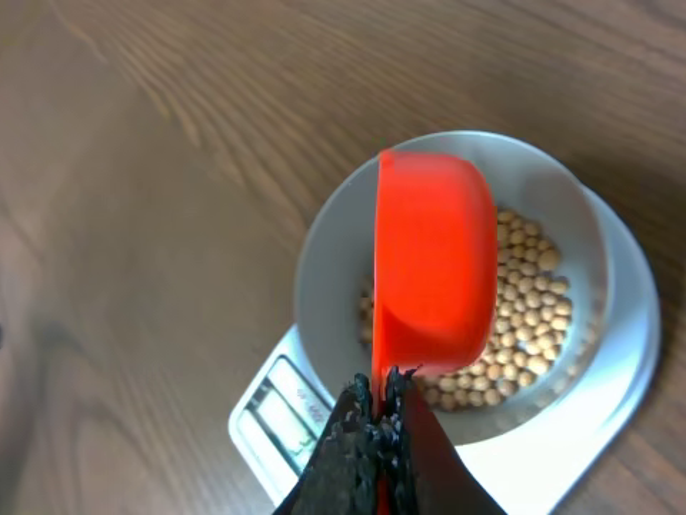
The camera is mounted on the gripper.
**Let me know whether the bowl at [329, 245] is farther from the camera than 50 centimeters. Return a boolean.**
false

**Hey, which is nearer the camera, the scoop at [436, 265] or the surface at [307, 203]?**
The scoop at [436, 265].

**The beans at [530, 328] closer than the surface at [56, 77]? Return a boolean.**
true

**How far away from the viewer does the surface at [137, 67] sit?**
19.0 inches or so.

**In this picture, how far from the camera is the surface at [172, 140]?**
I'd estimate 16.3 inches.

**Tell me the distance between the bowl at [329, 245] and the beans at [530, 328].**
Close to 3.6 inches.

